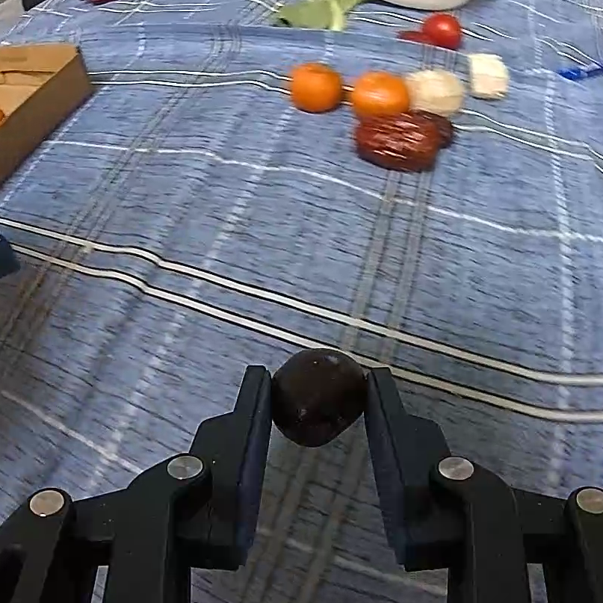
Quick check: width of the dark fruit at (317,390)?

2.7 cm

